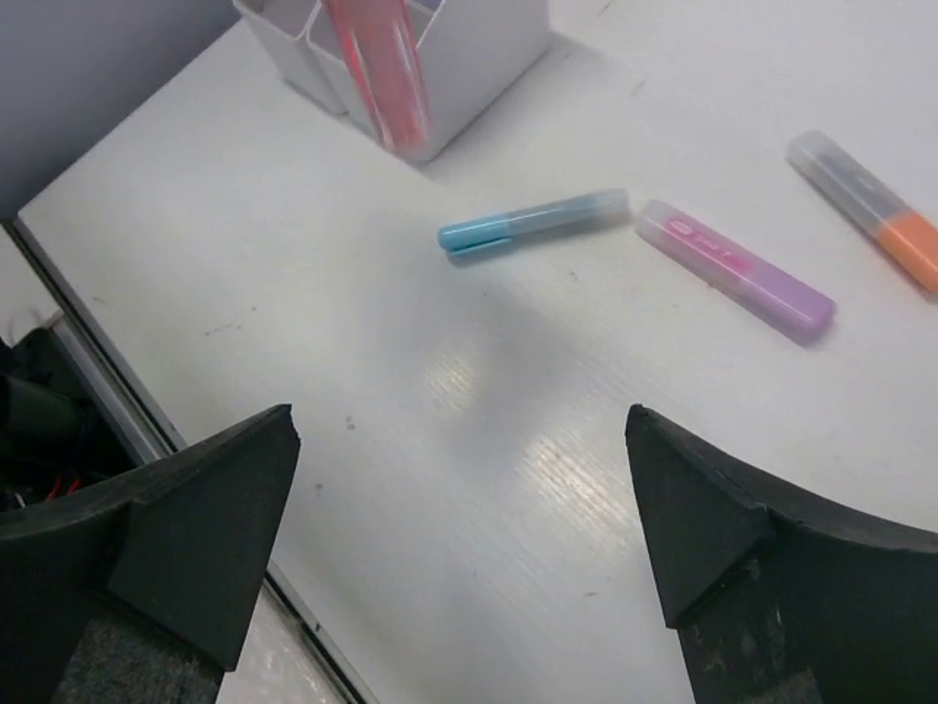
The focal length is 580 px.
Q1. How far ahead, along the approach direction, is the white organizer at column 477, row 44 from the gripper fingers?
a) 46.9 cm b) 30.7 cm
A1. b

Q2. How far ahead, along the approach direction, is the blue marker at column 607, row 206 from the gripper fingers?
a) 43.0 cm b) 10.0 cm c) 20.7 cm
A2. c

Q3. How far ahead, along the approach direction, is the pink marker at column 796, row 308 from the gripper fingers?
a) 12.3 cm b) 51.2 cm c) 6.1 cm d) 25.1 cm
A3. a

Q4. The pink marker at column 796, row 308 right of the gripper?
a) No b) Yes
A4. b

